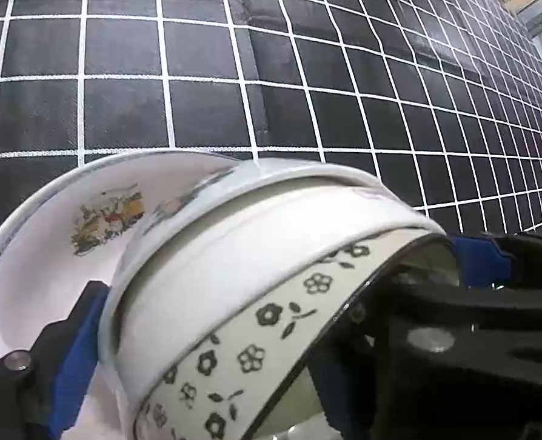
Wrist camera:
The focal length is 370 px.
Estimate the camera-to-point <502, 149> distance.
347 mm
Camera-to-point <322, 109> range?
213 mm
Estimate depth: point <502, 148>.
347 mm
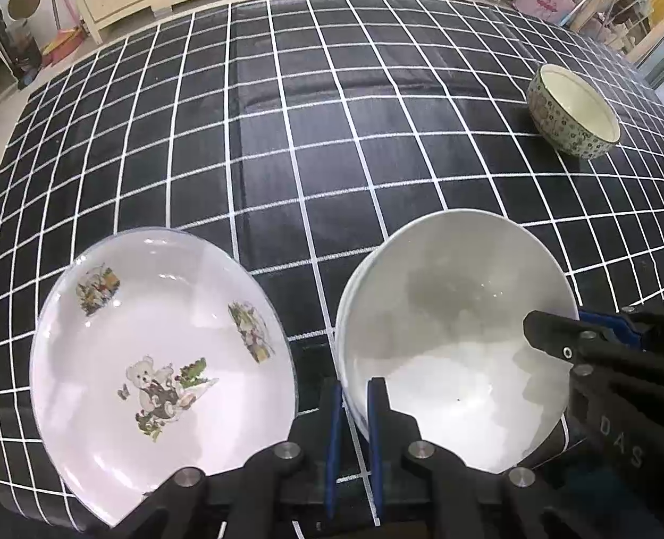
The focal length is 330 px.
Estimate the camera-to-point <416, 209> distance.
236 mm
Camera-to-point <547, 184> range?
251 mm
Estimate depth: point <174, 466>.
166 mm
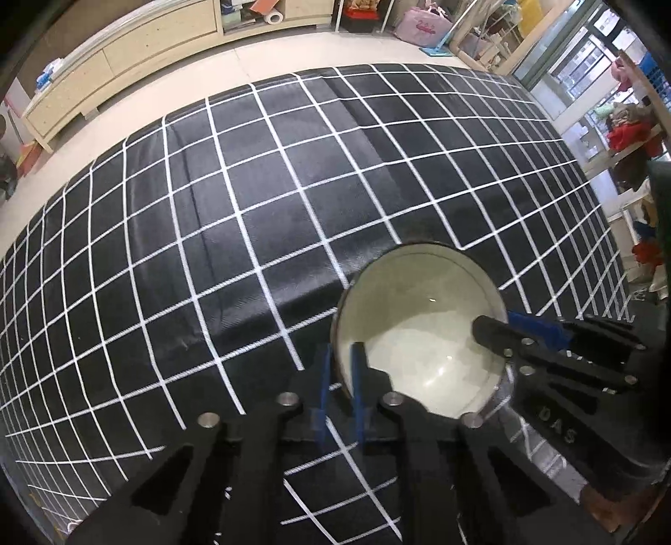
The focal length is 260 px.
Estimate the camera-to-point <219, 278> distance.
173 mm
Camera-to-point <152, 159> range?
184 mm
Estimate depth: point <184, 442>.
53 mm
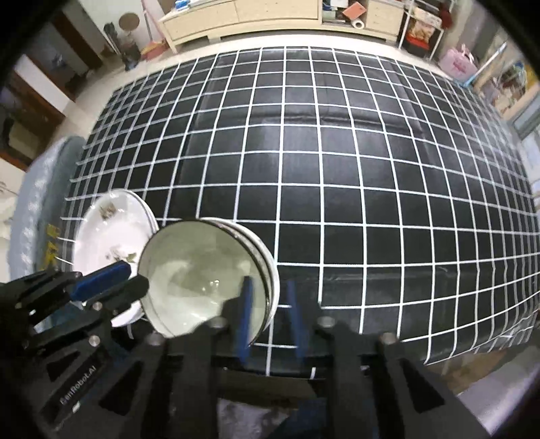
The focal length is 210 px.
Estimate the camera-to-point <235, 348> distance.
65 mm
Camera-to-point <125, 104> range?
366 mm
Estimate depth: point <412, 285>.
215 mm
